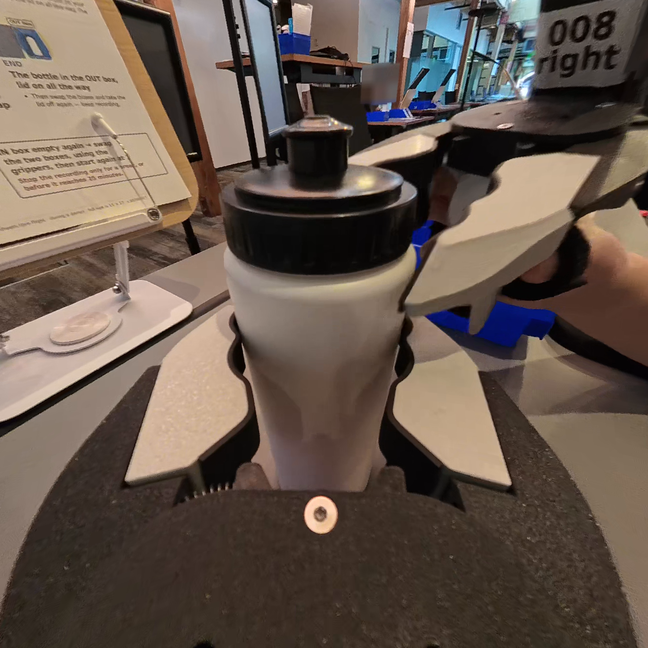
the spot at column 53, row 304 z distance from camera: 170.9 centimetres.
Euclidean distance the spot at column 25, row 78 to the spot at column 182, row 354: 31.1 centimetres.
range to the spot at column 32, row 347: 32.1 centimetres.
est. distance the spot at column 53, row 304 to the spot at column 426, row 291: 238.0 centimetres.
nearer item, the spot at column 25, row 78 vs the spot at column 426, row 291: The spot at column 426, row 291.
camera-to-spot at column 575, row 335 distance: 31.0 centimetres.
